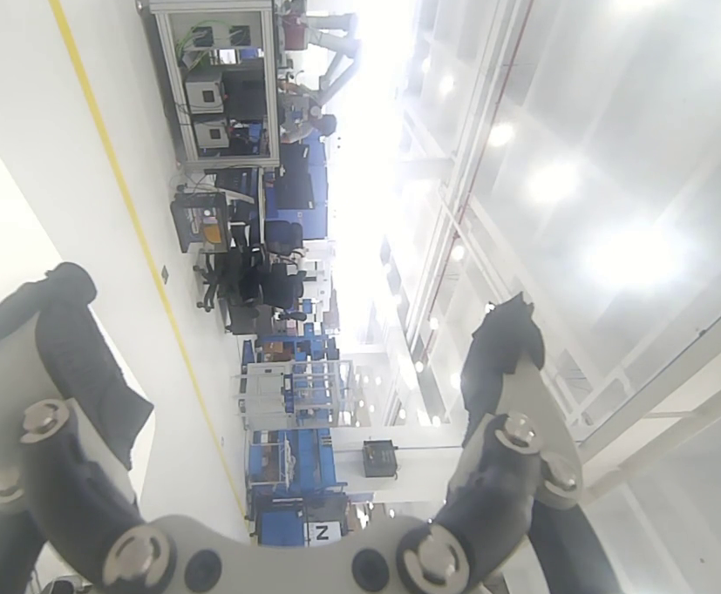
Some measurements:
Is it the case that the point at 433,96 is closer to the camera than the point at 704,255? no
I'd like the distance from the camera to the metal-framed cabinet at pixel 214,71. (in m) 2.71 metres
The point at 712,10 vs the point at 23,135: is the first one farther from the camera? yes
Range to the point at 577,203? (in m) 4.17 metres
